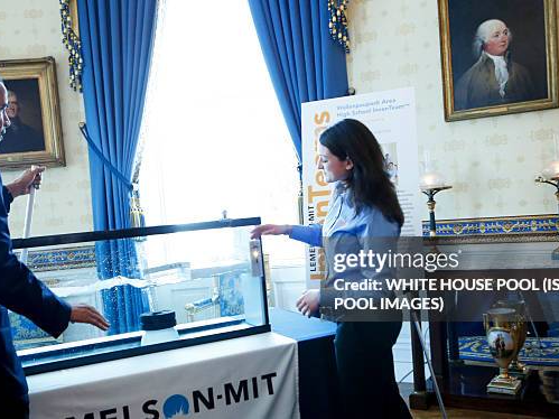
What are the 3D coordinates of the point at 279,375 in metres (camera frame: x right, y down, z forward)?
(0.00, 0.70, 2.37)

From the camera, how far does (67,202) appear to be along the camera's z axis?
504cm

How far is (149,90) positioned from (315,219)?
193 centimetres

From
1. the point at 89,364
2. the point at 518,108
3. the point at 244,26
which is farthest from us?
the point at 244,26

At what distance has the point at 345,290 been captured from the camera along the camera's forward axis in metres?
2.25

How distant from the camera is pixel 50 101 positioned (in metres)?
4.90

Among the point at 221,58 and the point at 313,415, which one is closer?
the point at 313,415

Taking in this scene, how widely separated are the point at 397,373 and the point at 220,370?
278 centimetres

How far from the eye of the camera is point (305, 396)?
2.44 metres

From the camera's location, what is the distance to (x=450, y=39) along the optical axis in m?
4.34

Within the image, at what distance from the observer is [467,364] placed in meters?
4.30

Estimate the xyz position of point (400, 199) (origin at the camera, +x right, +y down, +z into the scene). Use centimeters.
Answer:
(86, -7, 408)

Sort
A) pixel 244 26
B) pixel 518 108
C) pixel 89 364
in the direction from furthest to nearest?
1. pixel 244 26
2. pixel 518 108
3. pixel 89 364

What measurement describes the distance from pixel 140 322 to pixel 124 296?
15cm

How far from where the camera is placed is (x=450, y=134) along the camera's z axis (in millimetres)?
4411

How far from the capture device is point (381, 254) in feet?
7.13

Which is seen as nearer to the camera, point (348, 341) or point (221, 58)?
point (348, 341)

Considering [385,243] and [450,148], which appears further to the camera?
[450,148]

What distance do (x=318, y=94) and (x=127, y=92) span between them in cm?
167

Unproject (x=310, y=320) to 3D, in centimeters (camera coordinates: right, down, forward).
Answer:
(15, 54, 274)

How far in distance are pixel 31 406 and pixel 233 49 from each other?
380 cm

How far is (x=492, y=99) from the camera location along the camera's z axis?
426 cm

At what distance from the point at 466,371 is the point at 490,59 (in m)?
2.29
